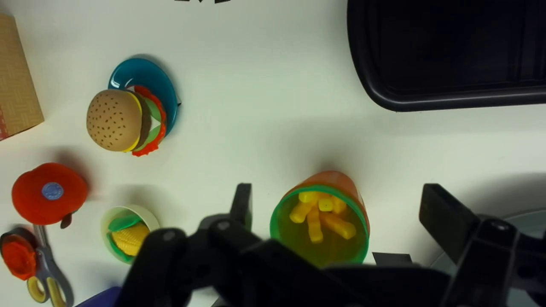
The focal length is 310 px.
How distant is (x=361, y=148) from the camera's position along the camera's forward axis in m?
0.310

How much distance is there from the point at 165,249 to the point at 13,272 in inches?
22.78

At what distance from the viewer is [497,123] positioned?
10.55 inches

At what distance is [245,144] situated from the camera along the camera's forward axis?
349mm

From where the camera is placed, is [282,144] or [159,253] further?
[282,144]

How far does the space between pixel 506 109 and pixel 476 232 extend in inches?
8.17

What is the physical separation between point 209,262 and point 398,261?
271 millimetres

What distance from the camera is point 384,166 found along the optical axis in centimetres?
30.7

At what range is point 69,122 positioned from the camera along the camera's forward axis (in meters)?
0.422

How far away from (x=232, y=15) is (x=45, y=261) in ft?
1.574

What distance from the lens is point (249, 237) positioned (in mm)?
106

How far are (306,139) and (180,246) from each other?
235mm

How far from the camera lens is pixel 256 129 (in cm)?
34.0

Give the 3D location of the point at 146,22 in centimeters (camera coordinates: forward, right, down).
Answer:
(35.0, -14.2, -14.8)

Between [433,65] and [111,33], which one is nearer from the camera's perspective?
[433,65]

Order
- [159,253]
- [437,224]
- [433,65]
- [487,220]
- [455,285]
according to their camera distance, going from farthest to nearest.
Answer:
1. [433,65]
2. [437,224]
3. [487,220]
4. [159,253]
5. [455,285]

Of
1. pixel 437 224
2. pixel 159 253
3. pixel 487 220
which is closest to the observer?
pixel 159 253

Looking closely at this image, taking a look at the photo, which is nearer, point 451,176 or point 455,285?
point 455,285

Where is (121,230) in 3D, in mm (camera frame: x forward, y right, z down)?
(376, -183, 90)

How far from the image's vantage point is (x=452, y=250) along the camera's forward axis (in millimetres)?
131

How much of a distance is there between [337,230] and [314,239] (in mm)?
22

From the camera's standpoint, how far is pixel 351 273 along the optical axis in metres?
0.092

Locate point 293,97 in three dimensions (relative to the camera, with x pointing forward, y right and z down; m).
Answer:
(0.318, 0.020, -0.059)
